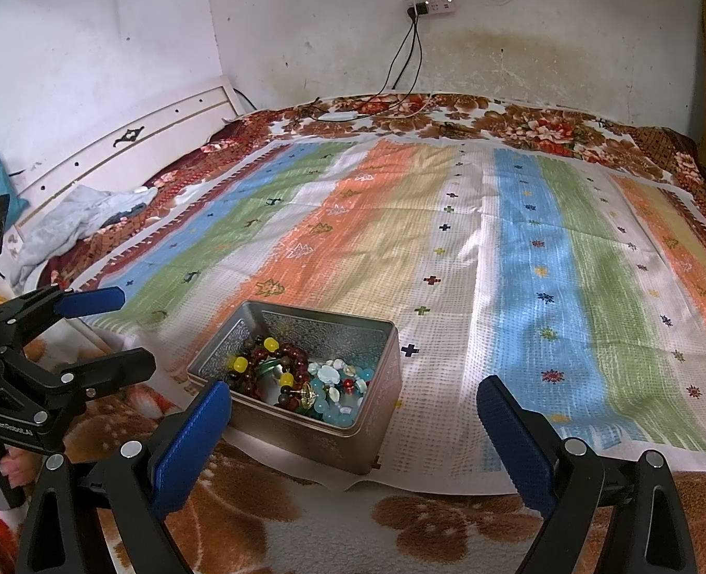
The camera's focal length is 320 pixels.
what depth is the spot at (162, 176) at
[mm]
That's 892 mm.
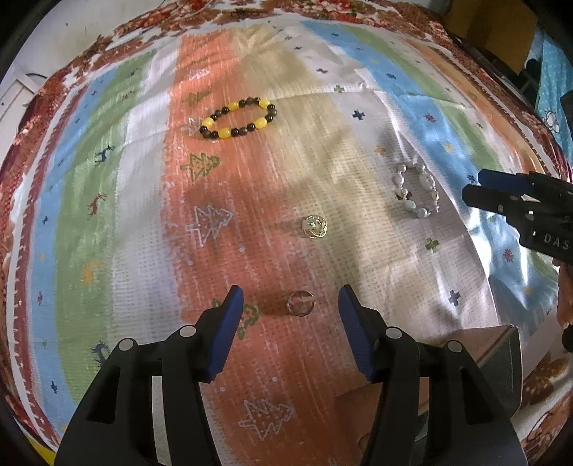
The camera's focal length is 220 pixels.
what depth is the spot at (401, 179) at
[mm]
That's 208 mm.
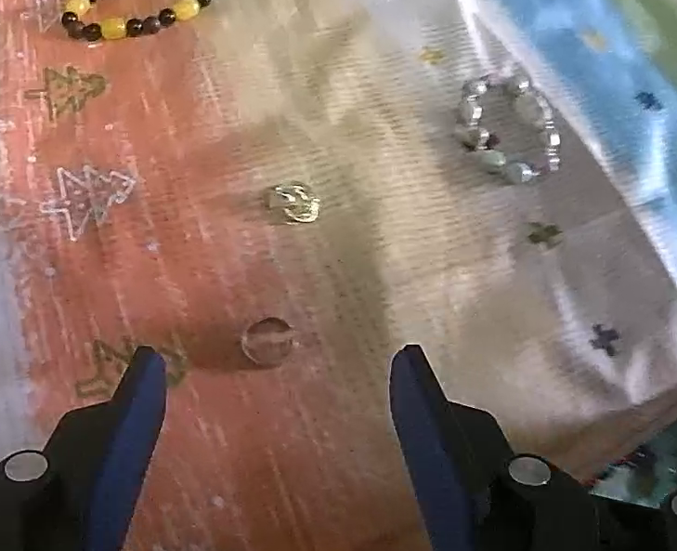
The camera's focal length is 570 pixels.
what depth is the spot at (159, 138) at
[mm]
That's 248 mm.
